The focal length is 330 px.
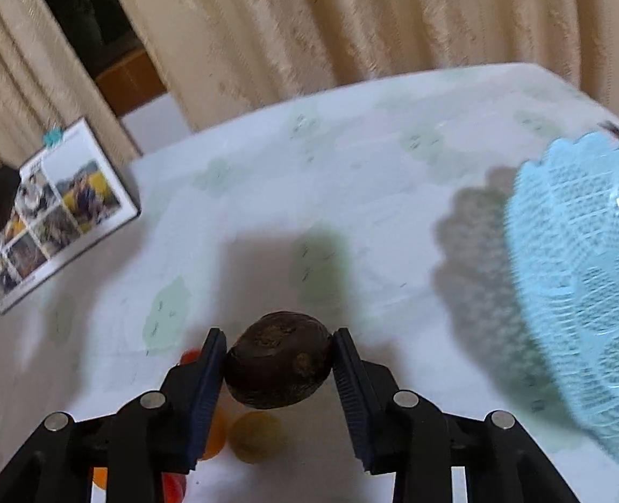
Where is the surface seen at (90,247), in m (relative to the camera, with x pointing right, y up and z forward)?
(-0.275, 0.006, 0.353)

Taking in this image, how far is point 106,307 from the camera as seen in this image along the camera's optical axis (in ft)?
0.869

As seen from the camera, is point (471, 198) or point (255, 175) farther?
point (255, 175)

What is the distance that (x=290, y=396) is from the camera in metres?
0.103

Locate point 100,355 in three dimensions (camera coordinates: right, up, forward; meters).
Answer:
(-0.173, -0.088, 0.227)

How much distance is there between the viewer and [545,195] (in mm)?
161

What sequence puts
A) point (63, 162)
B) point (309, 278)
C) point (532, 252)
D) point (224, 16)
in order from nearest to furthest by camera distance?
point (532, 252)
point (309, 278)
point (63, 162)
point (224, 16)

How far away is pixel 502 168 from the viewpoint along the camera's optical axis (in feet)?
0.782

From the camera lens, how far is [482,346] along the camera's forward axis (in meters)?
0.155

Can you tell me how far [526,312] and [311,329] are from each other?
0.083 metres

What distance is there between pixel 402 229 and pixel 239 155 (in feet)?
0.754

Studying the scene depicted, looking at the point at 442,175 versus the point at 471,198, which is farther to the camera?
the point at 442,175

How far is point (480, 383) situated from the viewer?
0.143 m

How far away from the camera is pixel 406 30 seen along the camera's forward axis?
0.514 m

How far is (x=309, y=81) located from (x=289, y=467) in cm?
66.5

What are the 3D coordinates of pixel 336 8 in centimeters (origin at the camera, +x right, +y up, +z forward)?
(5.6, 39.7, 43.4)

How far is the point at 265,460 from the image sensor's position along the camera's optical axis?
0.146 meters

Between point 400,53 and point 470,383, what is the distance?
63.8 centimetres

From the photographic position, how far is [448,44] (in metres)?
0.476

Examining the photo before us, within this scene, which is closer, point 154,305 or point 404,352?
point 404,352

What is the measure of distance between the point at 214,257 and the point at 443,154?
22.0 centimetres

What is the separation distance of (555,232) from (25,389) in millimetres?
464

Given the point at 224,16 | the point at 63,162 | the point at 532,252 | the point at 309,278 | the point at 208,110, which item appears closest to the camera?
the point at 532,252
